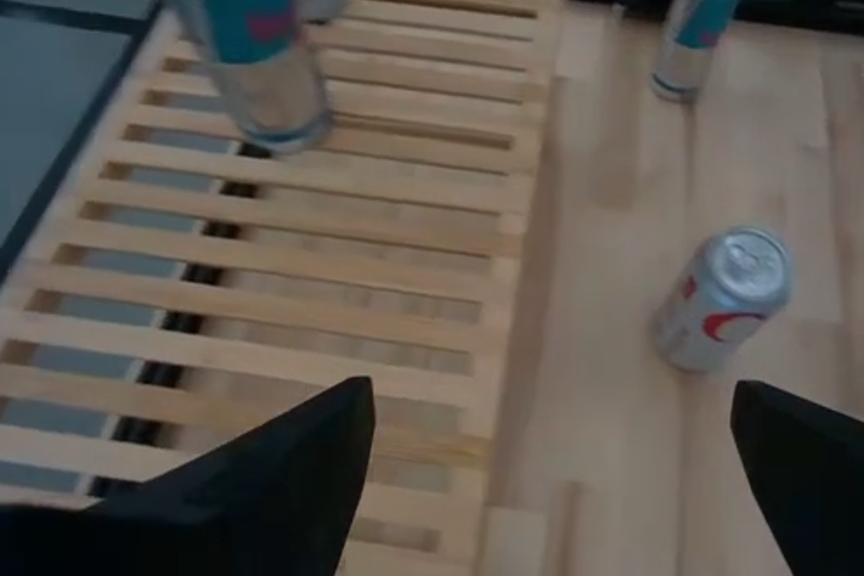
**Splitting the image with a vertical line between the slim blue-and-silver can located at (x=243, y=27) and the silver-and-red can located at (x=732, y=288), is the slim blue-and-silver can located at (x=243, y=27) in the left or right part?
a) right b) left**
b

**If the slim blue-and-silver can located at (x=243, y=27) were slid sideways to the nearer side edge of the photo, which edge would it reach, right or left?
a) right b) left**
b

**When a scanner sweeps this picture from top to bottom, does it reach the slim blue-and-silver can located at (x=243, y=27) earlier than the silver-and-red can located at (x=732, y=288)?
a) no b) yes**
b

